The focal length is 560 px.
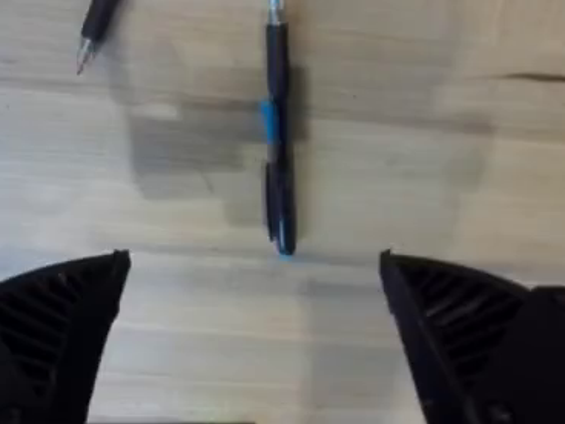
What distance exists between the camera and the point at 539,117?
313 mm

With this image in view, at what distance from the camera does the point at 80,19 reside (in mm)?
270

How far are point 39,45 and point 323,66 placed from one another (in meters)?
0.14

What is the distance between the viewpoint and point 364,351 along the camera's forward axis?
1.222ft

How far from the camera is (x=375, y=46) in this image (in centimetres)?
28.9

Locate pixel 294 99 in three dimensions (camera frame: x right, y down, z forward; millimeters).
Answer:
(6, -59, 296)

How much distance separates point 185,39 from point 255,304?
0.538ft

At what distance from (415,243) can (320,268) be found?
5.8 cm

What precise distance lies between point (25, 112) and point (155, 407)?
21.4 centimetres

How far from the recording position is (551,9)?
0.29 metres

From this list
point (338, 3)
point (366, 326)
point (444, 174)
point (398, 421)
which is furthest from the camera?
point (398, 421)

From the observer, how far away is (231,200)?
318 millimetres

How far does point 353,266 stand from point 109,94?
0.564 feet

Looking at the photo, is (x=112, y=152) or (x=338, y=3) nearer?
(x=338, y=3)

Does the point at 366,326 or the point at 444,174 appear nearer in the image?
the point at 444,174

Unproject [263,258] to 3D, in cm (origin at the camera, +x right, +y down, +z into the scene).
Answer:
(-1.2, 2.8, 33.6)

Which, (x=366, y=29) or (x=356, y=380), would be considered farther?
(x=356, y=380)

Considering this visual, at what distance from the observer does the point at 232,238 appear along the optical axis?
0.33 meters

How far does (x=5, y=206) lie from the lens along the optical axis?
1.008 feet

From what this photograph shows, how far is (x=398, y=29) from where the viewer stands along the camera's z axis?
0.939 feet

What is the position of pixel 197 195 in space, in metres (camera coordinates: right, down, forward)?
(-0.048, -0.009, 0.315)

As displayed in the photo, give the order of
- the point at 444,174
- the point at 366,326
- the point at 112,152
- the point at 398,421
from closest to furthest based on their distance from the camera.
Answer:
the point at 112,152, the point at 444,174, the point at 366,326, the point at 398,421

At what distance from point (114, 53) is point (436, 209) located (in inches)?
7.78
